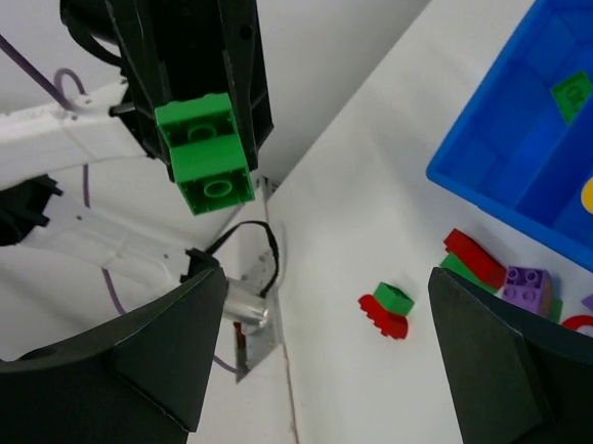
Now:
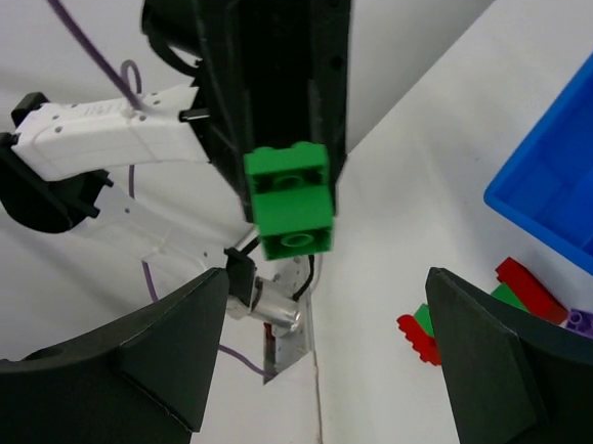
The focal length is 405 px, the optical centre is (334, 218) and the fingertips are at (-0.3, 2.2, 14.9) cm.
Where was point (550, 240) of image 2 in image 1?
[487, 206]
